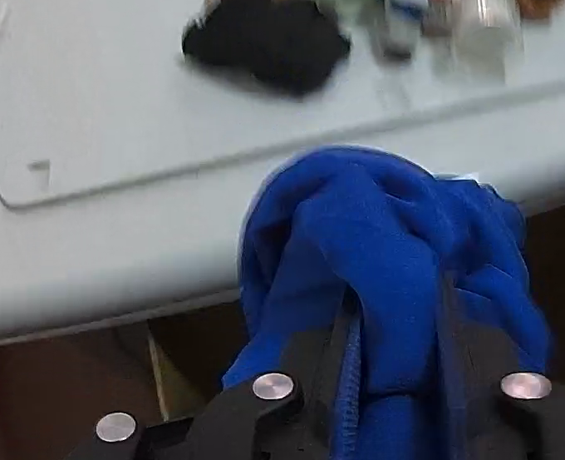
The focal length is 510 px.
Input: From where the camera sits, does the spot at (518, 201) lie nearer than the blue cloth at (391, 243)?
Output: no
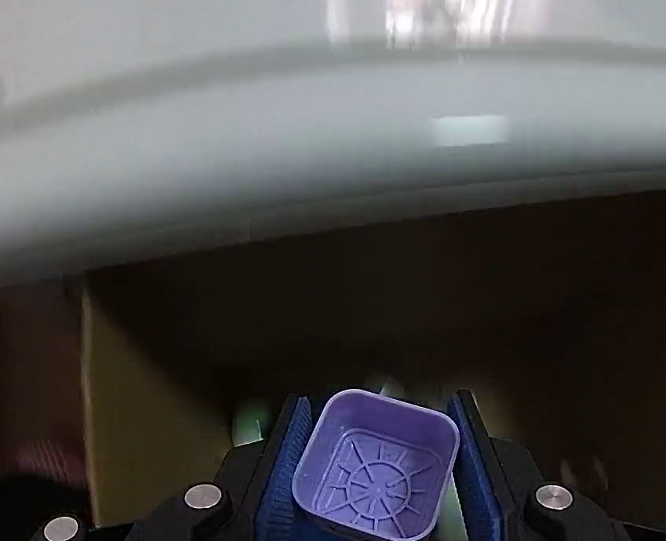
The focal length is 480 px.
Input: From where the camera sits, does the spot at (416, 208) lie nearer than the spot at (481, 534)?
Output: no
